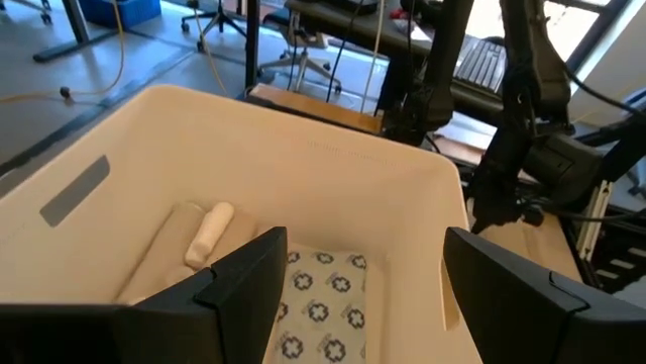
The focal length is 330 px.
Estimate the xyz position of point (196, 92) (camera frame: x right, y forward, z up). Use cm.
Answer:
(-15.2, 38.1, 10.8)

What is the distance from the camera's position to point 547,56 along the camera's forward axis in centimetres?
41.2

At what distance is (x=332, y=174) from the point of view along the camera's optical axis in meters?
0.421

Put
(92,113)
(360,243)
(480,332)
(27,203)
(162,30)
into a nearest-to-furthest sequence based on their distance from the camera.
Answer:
(480,332) < (27,203) < (360,243) < (92,113) < (162,30)

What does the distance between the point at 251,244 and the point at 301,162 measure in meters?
0.330

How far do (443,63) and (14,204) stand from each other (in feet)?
1.953

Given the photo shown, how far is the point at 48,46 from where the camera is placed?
7.600 ft

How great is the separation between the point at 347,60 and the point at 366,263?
9.527 feet

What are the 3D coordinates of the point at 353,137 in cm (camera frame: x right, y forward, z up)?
(3.3, 38.5, 5.6)

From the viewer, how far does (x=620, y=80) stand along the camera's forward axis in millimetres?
2663

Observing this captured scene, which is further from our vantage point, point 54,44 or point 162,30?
point 162,30

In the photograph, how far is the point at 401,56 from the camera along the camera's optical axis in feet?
2.923

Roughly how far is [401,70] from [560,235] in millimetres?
561

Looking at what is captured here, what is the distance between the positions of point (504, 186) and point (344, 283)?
0.275 m

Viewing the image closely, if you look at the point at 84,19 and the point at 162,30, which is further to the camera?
the point at 162,30

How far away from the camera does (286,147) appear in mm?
407

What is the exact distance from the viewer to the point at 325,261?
0.466 meters

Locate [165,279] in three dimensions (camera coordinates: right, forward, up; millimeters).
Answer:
(-201, 405, -118)

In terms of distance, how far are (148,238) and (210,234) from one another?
0.081 meters

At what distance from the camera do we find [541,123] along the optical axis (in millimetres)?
423

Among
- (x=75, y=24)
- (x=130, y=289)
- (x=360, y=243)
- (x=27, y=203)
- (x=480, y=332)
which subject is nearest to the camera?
(x=480, y=332)

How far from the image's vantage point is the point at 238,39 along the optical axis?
9.719ft

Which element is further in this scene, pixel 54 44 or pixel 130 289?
pixel 54 44
